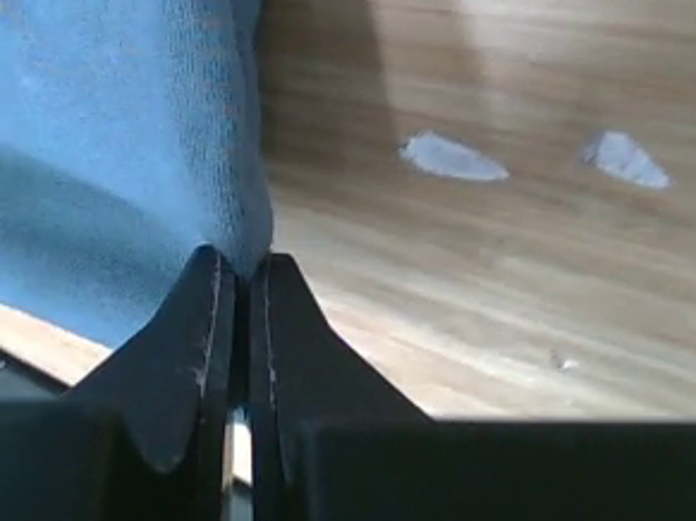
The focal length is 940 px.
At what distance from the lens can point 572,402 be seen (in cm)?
15.4

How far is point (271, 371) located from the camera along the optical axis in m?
0.09

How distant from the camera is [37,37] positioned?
16.9 cm

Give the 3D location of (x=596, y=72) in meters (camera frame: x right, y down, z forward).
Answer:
(0.033, -0.025, 0.125)

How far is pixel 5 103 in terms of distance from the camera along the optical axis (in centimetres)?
18.8

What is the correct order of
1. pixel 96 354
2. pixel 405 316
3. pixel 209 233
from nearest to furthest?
pixel 209 233
pixel 405 316
pixel 96 354

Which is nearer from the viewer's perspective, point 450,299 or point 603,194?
point 603,194

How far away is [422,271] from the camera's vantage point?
0.16m

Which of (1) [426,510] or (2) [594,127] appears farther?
(2) [594,127]

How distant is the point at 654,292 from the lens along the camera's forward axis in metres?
0.14

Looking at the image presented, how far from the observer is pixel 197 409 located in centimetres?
8.2

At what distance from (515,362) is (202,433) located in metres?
0.09

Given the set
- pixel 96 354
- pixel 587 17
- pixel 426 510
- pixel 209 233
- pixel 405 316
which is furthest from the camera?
pixel 96 354

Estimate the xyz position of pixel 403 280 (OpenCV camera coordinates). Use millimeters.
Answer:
(9, 3, 164)

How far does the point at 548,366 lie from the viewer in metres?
0.15

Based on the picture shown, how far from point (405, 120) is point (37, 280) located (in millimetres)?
95

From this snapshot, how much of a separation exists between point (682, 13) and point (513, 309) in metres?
0.06

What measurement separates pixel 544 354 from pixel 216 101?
0.213 ft

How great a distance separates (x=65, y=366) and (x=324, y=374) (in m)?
0.18

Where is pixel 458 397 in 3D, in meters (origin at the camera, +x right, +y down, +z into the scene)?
(0.019, 0.024, 0.169)

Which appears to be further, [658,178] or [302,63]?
[302,63]

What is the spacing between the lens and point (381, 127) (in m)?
0.15

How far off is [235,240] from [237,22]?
0.04 metres
